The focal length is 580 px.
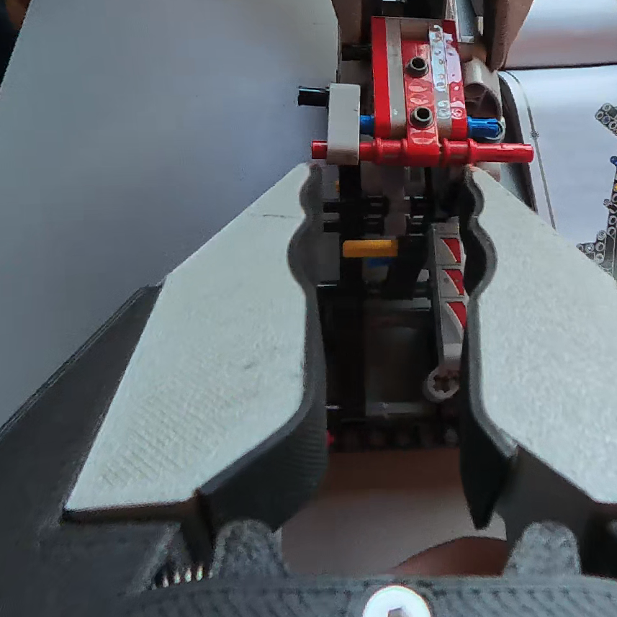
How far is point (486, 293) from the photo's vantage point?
9.2 cm

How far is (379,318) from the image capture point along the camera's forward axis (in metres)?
0.183

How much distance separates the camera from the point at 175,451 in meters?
0.075

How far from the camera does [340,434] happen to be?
18.4 cm

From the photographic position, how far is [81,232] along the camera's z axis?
0.778ft

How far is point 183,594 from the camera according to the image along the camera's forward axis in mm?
58

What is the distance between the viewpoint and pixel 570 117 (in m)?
0.230

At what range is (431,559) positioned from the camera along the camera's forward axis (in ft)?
0.622

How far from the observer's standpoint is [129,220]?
0.782 feet
